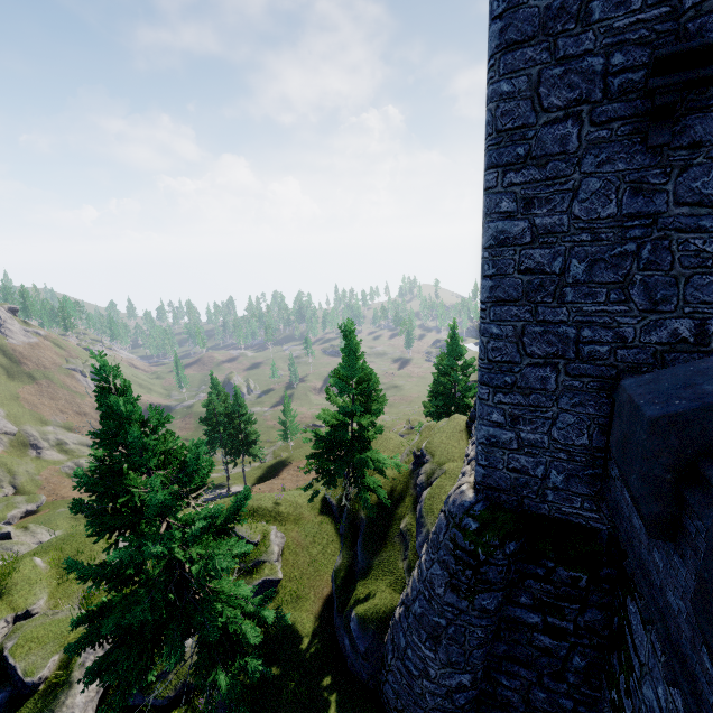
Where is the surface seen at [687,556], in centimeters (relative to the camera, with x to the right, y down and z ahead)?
(411, 249, 444)

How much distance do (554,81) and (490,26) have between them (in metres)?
1.82

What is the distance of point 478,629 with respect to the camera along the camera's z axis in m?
9.53

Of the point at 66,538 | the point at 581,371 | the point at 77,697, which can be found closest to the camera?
the point at 581,371

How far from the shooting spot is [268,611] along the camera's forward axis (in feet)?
32.6

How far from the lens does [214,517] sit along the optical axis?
898 centimetres

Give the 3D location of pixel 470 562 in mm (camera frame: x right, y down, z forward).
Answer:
(2976, 5380, 9350)

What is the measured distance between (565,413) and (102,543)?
2334cm

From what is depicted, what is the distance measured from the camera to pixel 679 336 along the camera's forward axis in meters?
6.97

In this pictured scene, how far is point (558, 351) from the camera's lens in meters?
8.00

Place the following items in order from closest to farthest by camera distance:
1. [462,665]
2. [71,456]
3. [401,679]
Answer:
[462,665] < [401,679] < [71,456]

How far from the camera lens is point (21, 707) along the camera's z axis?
1116 centimetres

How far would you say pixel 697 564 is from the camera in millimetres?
4212

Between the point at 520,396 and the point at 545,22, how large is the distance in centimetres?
743

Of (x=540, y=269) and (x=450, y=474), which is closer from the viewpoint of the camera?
(x=540, y=269)

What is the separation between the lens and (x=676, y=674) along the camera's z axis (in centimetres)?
471

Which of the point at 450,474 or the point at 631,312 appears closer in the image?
the point at 631,312

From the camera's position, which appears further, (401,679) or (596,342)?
(401,679)

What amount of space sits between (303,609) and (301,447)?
4751 cm

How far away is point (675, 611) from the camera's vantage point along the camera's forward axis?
184 inches

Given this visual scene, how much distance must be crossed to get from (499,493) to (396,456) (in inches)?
365

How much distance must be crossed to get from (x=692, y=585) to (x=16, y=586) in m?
23.0

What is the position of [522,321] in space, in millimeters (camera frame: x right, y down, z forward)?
(3798, -793, 8170)
